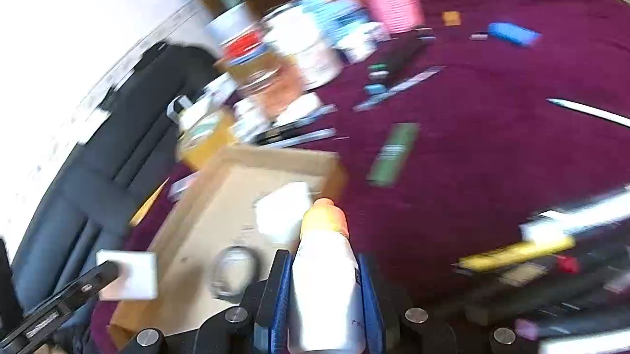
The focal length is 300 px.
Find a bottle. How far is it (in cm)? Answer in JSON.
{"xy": [324, 287], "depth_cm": 9.8}
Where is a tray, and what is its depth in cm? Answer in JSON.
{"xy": [211, 186], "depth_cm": 39.6}
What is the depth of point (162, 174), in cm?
114.5
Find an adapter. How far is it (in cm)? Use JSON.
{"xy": [132, 274], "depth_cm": 21.8}
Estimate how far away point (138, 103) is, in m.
1.135
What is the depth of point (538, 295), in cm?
15.2
